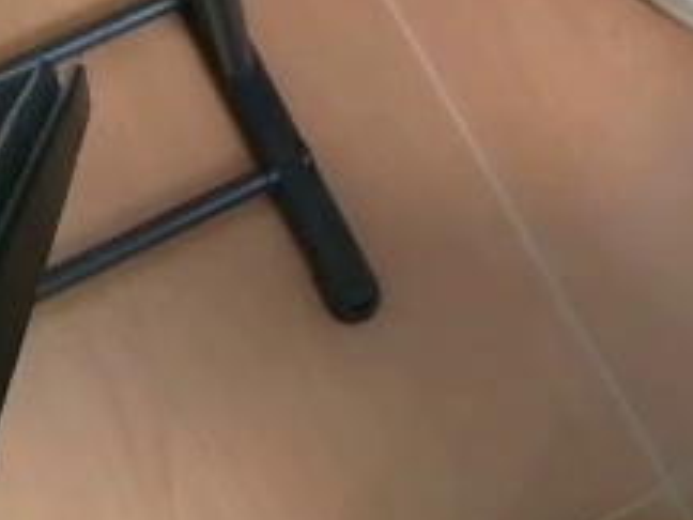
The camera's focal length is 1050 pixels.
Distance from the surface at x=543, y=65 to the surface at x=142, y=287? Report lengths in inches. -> 14.4 in
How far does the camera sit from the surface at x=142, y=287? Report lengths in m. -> 0.809 m
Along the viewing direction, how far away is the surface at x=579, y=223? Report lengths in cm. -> 82.1 cm
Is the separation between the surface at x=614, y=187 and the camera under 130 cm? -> Yes
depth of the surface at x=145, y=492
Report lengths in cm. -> 77.7 cm
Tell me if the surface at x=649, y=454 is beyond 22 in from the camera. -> Yes
